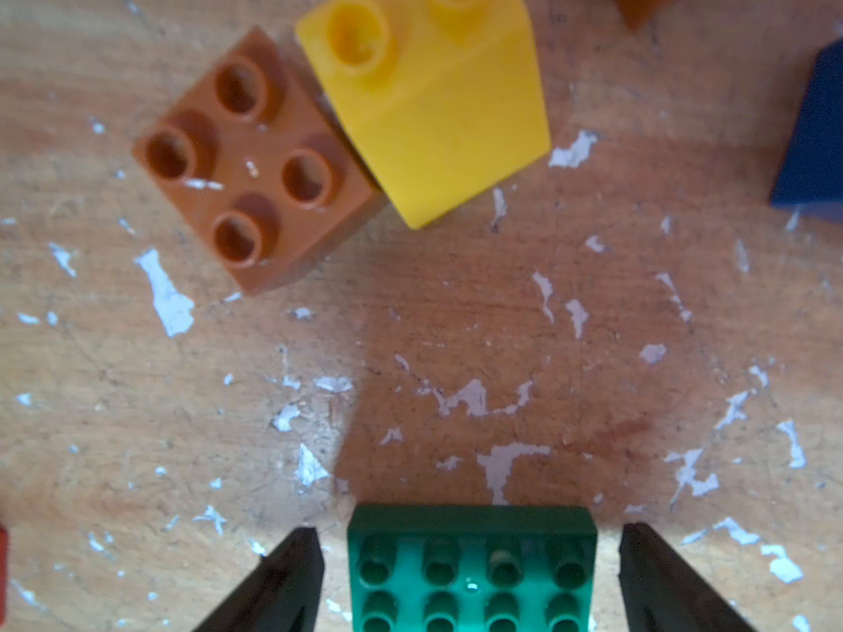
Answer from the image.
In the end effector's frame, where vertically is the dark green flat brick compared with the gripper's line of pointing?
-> Down by 9 millimeters
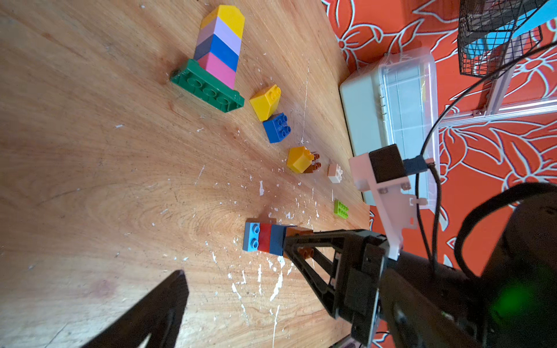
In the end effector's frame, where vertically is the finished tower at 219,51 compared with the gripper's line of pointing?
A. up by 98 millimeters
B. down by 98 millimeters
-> A.
